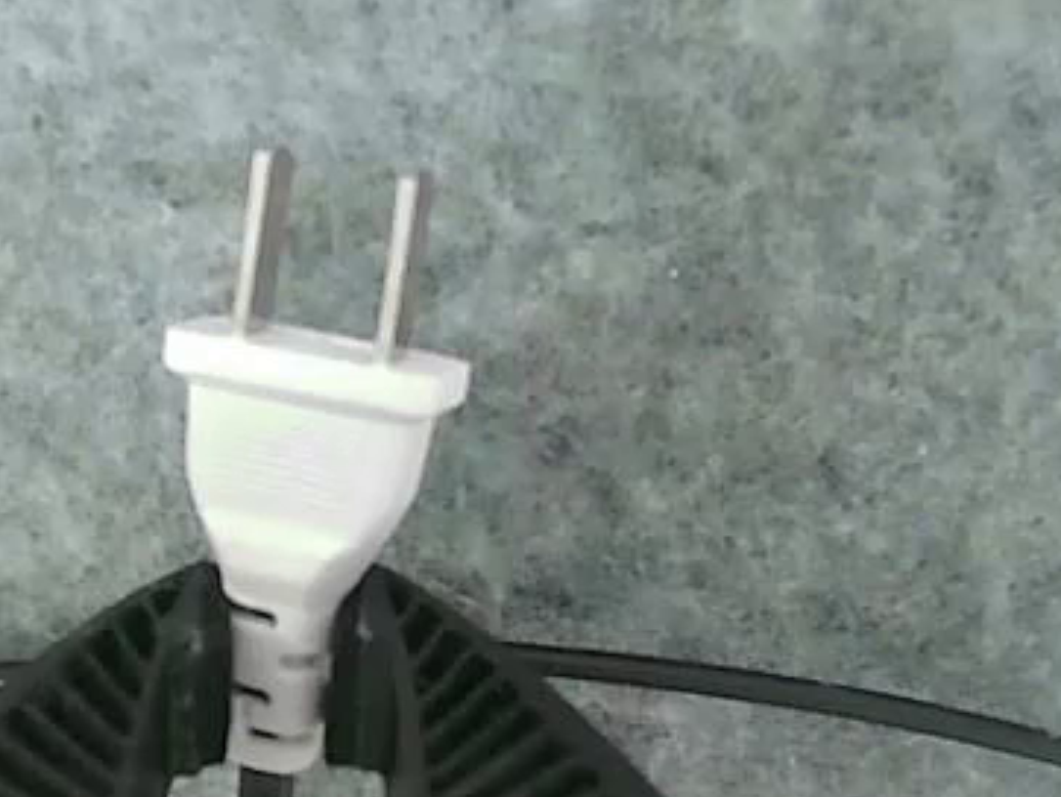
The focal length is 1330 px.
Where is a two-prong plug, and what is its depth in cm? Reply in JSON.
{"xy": [306, 429], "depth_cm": 11.1}
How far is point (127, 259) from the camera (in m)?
0.139
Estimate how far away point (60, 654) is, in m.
0.110
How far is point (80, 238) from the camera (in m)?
0.139
